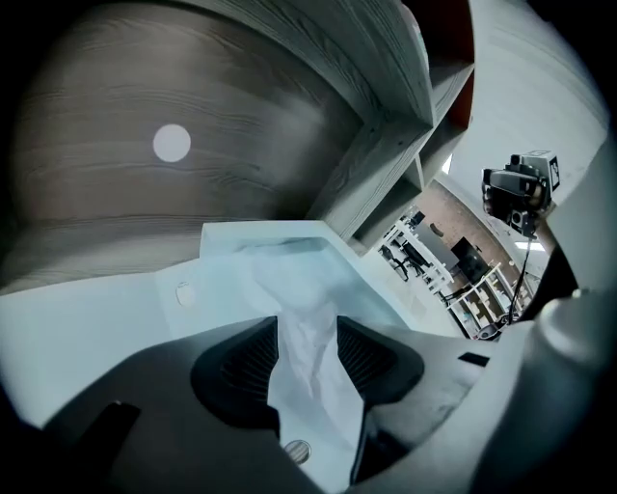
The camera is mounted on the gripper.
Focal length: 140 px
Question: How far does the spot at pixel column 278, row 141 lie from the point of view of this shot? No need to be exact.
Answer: 201 mm

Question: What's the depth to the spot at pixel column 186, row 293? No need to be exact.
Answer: 129 mm

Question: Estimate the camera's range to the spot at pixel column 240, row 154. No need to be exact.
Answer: 187 mm

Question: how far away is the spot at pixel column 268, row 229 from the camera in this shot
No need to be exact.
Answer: 197 mm

